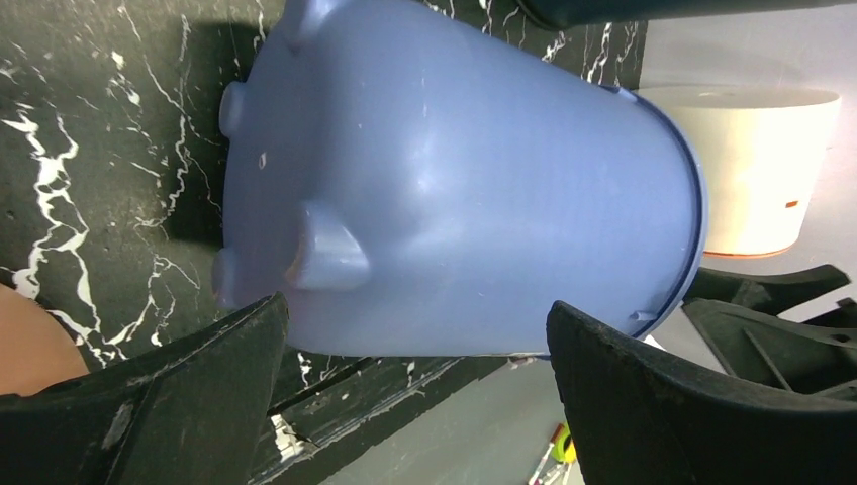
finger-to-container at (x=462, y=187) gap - 6.1 cm
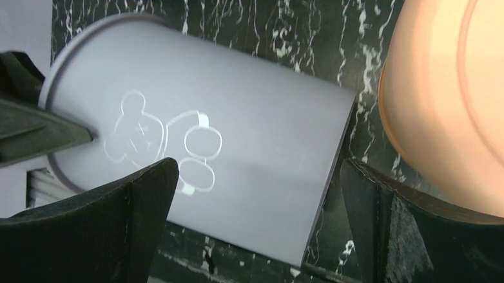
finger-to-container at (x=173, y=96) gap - 12.1 cm
